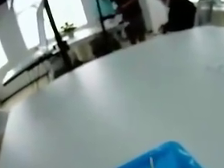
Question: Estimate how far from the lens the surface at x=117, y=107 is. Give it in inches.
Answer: Somewhere near 13.7 inches.

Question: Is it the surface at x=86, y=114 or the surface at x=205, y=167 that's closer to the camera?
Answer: The surface at x=205, y=167, by the look of it.

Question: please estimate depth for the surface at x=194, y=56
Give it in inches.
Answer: Its depth is about 19.0 inches.

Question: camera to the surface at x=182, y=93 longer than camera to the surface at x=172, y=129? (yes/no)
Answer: Yes

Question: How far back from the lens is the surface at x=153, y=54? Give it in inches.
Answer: 23.3 inches from the camera.

